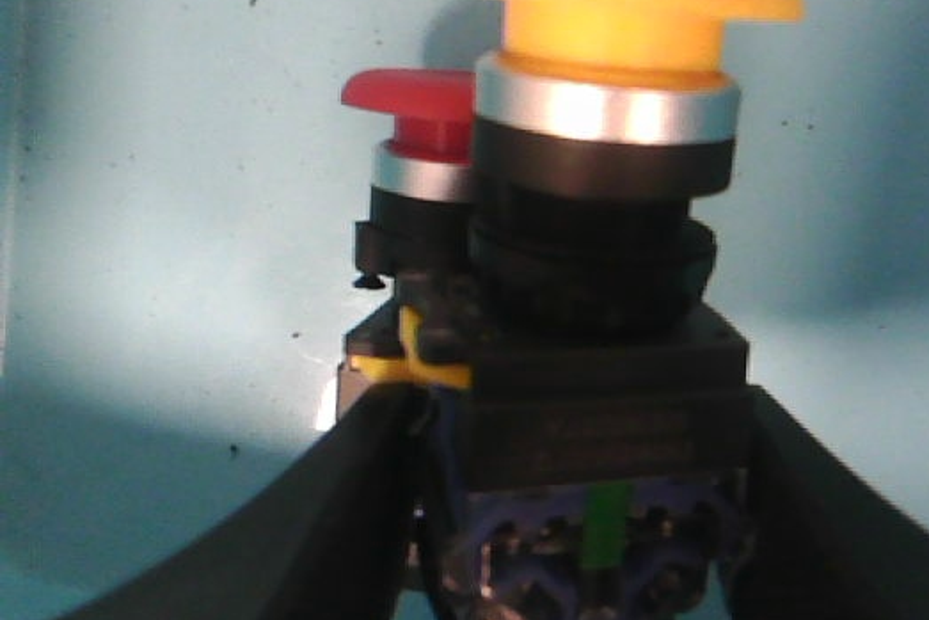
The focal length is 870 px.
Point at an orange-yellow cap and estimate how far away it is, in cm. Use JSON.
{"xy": [617, 13], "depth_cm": 8.7}
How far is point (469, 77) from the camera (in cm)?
12.0
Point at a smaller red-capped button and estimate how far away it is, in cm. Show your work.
Pixel: (428, 102)
Endpoints: (407, 70), (407, 155)
Size in the image = 155 - 70 = 85 px
True size ≈ 1.1 cm
Distance = focal length × true size / size in the image = 870 × 1.1 / 85 = 11.3 cm
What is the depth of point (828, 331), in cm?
16.4
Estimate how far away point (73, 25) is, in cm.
16.9
